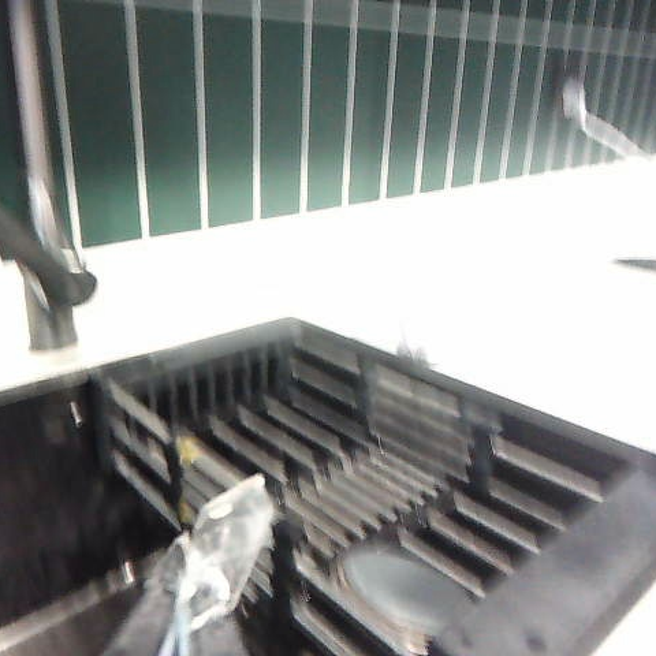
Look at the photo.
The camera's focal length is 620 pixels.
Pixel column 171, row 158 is 150 mm above the counter.
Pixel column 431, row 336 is 0 mm above the counter.
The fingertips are 147 mm off the counter.
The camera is 216 mm above the counter.
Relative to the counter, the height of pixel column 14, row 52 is 241 mm.
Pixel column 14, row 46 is 246 mm above the counter.
